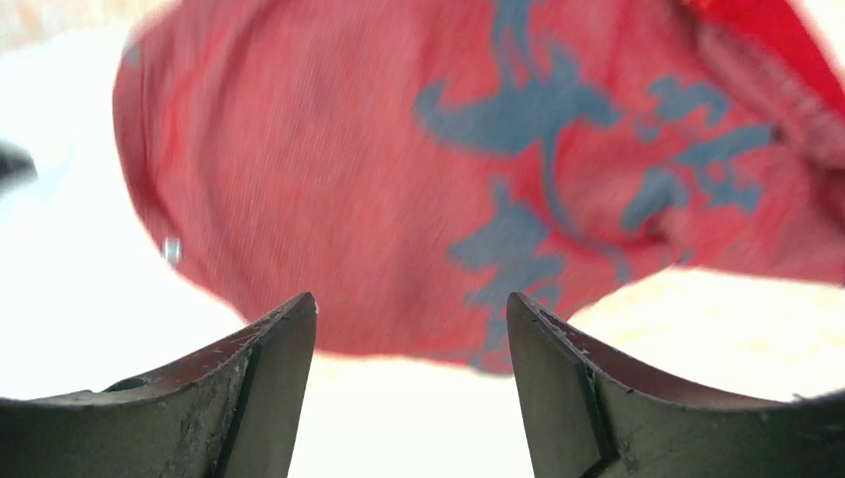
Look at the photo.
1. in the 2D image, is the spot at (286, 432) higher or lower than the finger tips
lower
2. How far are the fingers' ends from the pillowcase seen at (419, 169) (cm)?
14.5
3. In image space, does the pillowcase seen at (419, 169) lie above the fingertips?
yes
